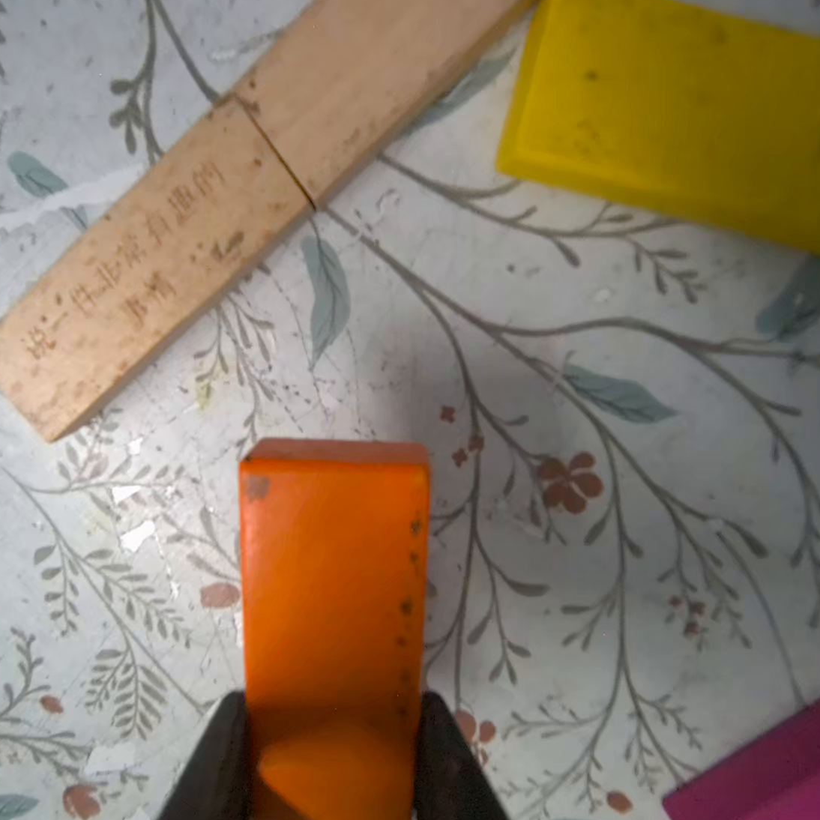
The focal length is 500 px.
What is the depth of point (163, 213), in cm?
10.1
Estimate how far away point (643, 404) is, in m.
0.121
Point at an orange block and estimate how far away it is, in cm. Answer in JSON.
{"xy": [333, 498], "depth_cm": 8.2}
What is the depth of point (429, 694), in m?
0.092
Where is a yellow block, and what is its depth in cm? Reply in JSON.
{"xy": [698, 115], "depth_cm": 9.5}
